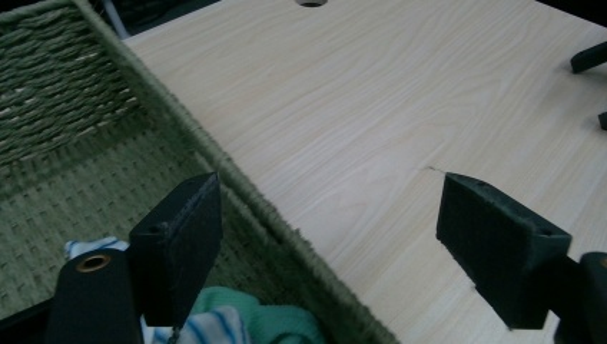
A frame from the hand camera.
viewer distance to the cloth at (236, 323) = 17.3 centimeters
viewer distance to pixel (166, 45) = 39.1 centimeters
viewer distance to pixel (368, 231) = 25.1 centimeters
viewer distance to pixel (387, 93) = 34.3 centimeters
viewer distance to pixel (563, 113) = 33.0 centimeters
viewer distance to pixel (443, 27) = 41.9 centimeters
